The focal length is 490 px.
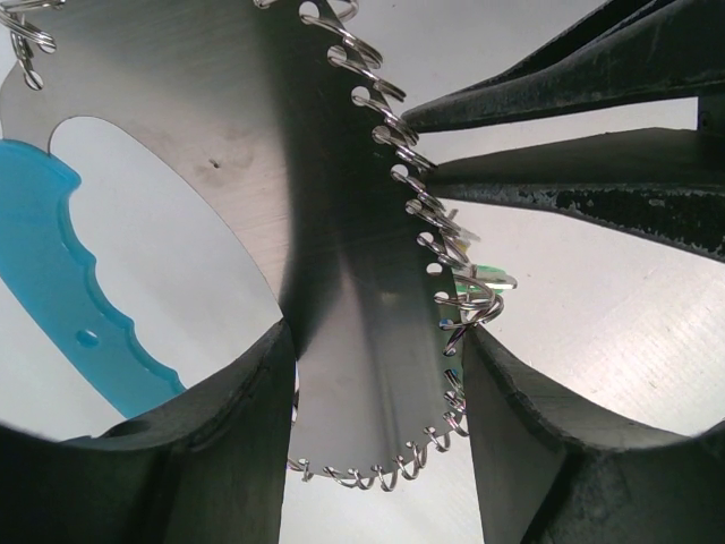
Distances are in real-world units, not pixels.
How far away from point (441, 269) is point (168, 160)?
0.243 ft

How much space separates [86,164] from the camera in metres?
0.358

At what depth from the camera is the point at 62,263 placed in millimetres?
140

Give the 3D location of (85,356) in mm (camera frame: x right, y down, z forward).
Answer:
(-87, 26, 157)

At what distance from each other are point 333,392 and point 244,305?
200mm

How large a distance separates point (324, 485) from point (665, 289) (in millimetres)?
253

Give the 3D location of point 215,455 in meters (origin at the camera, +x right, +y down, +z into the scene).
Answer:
(-0.022, 0.028, 0.075)

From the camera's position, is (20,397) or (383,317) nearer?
(383,317)

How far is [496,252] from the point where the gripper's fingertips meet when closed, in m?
0.159

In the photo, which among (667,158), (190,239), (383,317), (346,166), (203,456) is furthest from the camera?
(190,239)

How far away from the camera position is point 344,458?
0.166 metres

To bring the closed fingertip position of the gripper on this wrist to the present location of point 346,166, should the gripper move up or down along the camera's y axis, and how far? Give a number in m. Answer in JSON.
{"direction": "up", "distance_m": 0.044}

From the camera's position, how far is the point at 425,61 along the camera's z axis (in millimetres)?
283

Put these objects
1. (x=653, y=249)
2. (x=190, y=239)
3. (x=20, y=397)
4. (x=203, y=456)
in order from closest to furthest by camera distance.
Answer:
(x=203, y=456) < (x=653, y=249) < (x=190, y=239) < (x=20, y=397)

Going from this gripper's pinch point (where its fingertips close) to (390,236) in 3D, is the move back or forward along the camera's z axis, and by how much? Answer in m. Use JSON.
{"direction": "back", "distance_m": 0.023}

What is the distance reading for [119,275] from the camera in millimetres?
364

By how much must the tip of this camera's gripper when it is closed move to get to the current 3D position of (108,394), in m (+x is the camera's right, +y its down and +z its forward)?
(-0.089, 0.022, 0.014)

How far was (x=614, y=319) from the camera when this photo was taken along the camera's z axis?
27.3 cm

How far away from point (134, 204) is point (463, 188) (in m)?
0.299

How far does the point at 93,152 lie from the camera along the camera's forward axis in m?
0.355

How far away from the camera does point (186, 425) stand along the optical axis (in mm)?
75

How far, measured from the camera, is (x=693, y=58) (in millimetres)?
78

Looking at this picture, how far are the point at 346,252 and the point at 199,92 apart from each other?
51 mm

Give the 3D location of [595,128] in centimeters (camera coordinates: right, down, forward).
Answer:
(12.8, -7.9, 26.2)

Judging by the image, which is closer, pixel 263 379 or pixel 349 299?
pixel 263 379

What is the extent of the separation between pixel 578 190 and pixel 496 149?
18.7 cm

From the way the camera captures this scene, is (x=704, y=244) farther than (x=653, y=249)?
No
